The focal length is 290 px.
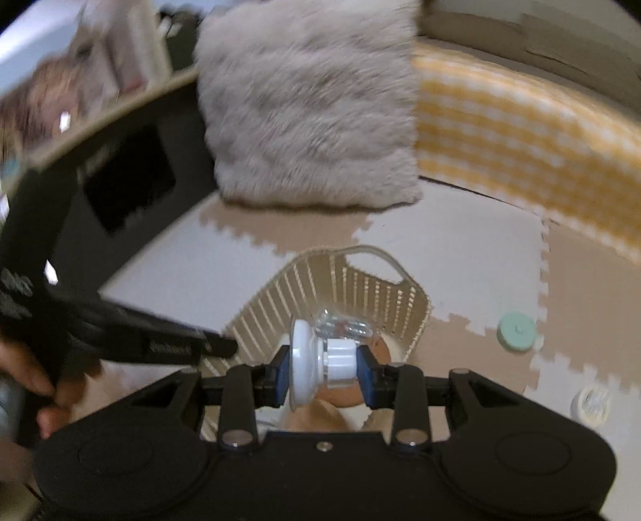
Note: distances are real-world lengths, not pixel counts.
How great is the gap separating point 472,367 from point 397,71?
15.52 inches

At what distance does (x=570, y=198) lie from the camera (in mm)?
367

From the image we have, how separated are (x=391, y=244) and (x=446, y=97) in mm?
259

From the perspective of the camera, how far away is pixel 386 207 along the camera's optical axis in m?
0.476

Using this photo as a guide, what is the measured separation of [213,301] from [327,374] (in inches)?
11.37

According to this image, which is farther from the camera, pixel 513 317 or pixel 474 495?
pixel 513 317

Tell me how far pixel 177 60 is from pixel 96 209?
0.284 m

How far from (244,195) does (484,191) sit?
425 millimetres

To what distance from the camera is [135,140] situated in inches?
14.93

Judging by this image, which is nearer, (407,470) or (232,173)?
(407,470)

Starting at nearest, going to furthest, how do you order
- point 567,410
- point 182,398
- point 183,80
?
point 182,398, point 567,410, point 183,80

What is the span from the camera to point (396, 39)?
311 millimetres

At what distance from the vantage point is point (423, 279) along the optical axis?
36.9 centimetres

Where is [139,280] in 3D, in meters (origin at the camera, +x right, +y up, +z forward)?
(-0.308, -0.003, 0.426)

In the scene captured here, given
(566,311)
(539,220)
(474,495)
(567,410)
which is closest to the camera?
(474,495)

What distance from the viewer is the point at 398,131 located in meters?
0.393

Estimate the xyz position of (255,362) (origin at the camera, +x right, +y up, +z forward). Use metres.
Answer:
(-0.069, -0.081, 0.278)

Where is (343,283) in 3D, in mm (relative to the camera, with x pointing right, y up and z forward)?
(18, -6, 308)

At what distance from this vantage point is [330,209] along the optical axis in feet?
1.597

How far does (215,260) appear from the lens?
0.434 meters

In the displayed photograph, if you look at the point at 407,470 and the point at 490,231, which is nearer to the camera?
the point at 407,470

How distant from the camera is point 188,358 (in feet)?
0.509

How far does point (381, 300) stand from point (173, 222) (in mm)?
430
